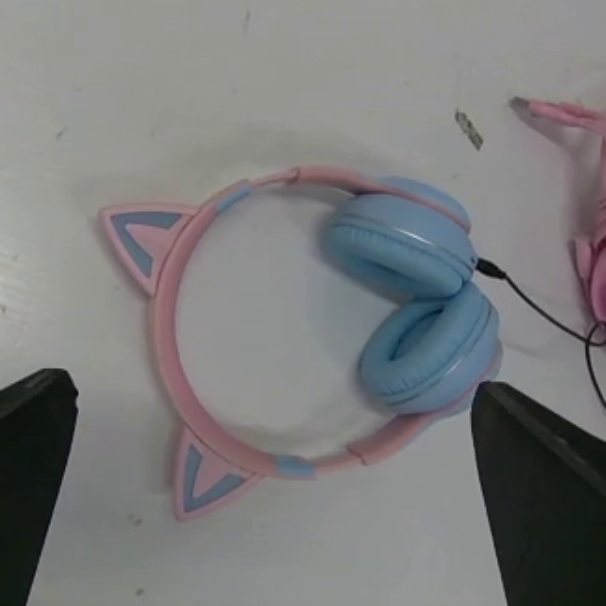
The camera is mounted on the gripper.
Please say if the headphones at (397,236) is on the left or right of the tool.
Right.

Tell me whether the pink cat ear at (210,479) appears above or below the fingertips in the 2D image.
In the 2D image, the pink cat ear at (210,479) is below the fingertips.

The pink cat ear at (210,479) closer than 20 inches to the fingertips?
Yes

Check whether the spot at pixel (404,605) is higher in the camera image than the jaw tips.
No.

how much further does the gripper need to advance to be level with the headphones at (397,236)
The headphones at (397,236) is 205 millimeters ahead.

